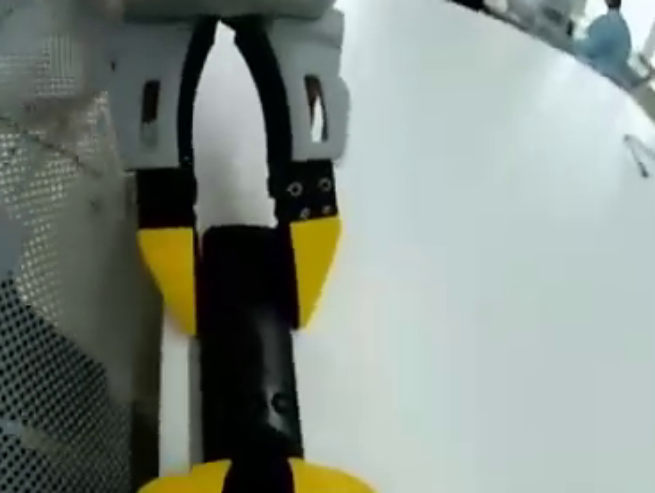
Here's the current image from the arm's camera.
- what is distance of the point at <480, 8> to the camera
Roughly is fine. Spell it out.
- One hundred ninety-seven centimetres.
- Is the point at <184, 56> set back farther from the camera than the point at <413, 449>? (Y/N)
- N.
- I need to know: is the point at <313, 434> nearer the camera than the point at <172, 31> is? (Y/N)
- N.
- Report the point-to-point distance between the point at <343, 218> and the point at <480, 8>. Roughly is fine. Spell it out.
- Two hundred fifty-seven centimetres.
